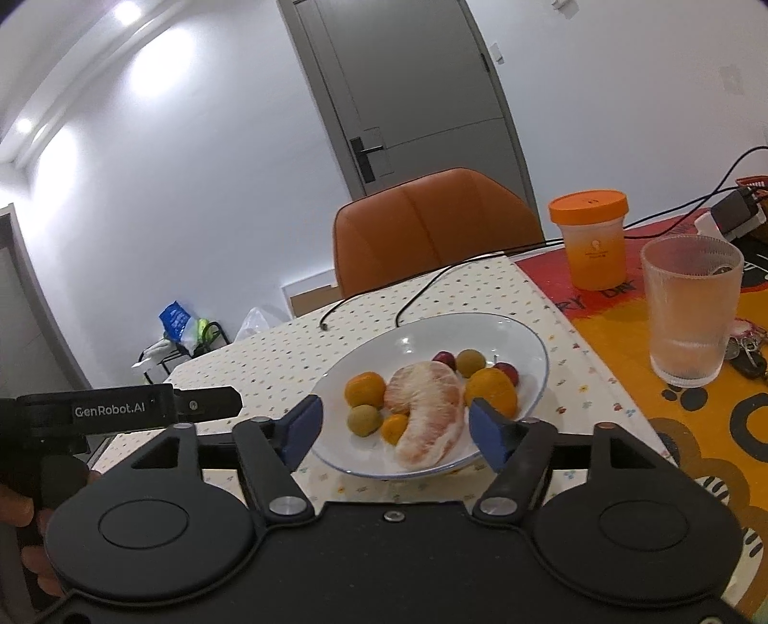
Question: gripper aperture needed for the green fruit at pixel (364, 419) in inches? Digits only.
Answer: 1.1

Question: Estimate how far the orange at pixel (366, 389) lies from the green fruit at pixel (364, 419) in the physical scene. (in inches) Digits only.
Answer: 1.2

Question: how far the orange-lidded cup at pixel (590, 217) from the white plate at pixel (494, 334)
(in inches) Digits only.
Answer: 6.9

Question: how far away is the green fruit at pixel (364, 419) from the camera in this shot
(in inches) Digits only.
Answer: 11.3

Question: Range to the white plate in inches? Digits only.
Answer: 12.7

